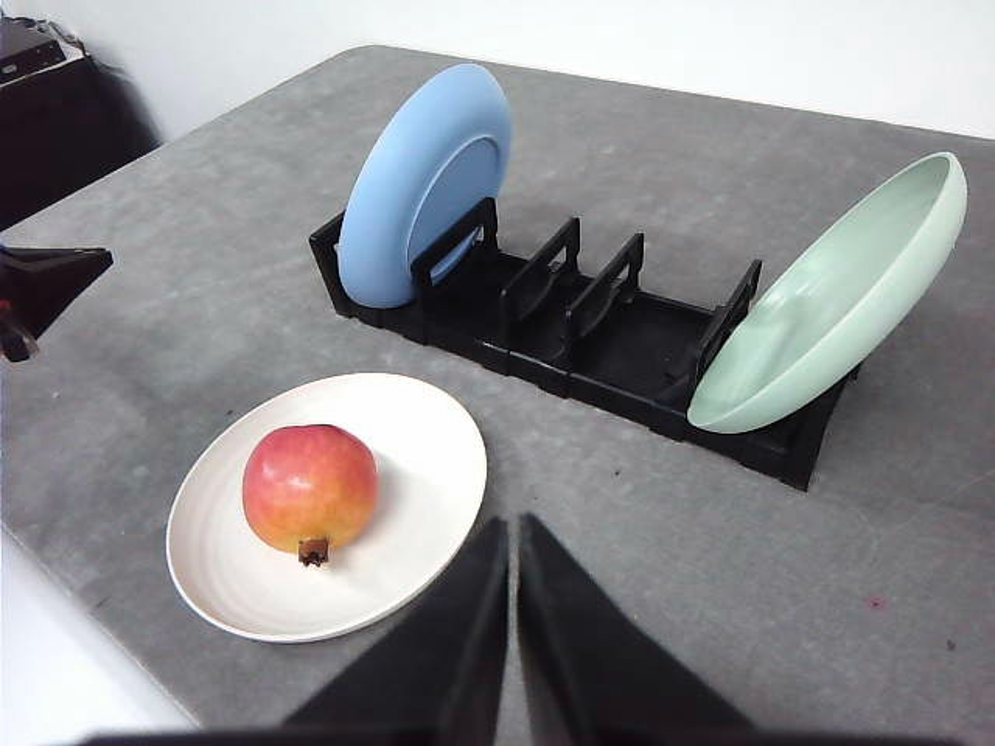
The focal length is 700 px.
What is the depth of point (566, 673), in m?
0.076
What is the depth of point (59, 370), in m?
0.604
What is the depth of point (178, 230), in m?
0.748
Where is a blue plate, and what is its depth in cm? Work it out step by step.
Location: (437, 159)
Edges: (342, 282), (499, 87)
Size in the image = √((499 - 342)² + (282 - 87)²) = 250 px
Real size ≈ 18.1 cm
Distance from the camera = focal length × real size / size in the image = 700 × 18.1 / 250 = 50.7 cm
